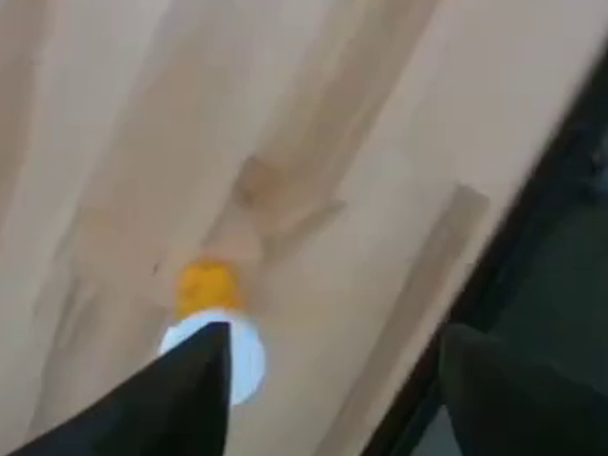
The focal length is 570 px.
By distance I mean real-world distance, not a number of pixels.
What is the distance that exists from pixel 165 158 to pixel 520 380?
152mm

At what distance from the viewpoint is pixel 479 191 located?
22.7 cm

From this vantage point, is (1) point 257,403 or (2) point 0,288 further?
(1) point 257,403

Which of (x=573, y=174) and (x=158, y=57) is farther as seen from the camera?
(x=573, y=174)

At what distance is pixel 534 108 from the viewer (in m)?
0.222

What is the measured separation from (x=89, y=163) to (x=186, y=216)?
1.50 inches

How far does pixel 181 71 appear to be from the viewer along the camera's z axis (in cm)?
19.4

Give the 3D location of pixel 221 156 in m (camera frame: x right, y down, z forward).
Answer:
(-0.029, -0.025, 0.204)

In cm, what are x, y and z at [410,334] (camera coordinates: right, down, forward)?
(4.4, 4.5, 23.8)

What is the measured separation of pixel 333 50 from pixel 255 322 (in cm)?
10.6

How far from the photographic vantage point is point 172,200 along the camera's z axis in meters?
0.205

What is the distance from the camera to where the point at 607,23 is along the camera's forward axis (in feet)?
0.717

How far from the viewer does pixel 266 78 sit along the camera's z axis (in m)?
0.200

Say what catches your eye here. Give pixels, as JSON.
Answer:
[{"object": "bottle", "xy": [244, 359]}]

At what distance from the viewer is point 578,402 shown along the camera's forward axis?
2.89 inches

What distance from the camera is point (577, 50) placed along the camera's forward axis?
219mm
